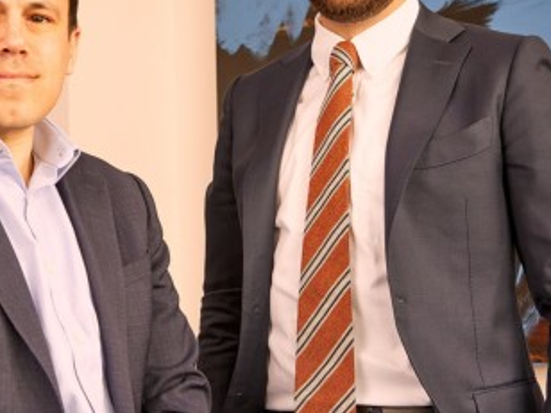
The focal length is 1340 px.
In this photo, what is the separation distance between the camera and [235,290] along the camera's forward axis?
222 cm

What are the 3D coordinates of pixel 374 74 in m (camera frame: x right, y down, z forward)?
(0.15, -0.21, 2.10)

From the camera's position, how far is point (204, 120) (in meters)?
4.52

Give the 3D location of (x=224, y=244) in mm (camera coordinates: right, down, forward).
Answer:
(-87, 64, 2265)

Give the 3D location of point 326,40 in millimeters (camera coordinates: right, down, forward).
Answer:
(81, -266, 2147)

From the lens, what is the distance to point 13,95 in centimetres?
176

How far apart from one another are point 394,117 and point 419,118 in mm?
40

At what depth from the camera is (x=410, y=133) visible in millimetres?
1972

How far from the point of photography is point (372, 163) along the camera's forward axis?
79.5 inches

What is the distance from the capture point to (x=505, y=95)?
1.96 metres

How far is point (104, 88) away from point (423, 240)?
2584 mm

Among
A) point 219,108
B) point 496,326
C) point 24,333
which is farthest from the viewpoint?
point 219,108

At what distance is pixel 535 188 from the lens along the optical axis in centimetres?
190

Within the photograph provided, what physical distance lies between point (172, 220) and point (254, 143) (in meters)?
2.34

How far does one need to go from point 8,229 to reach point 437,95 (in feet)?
2.19

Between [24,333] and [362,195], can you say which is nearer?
[24,333]

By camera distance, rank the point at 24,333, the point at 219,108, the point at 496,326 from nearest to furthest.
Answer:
the point at 24,333, the point at 496,326, the point at 219,108

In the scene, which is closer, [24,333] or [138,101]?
[24,333]

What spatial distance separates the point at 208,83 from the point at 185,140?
214mm

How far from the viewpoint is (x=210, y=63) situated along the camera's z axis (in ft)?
14.8

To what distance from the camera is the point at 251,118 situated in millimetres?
2256

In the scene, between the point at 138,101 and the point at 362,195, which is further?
the point at 138,101

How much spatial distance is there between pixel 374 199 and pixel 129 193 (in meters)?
0.36
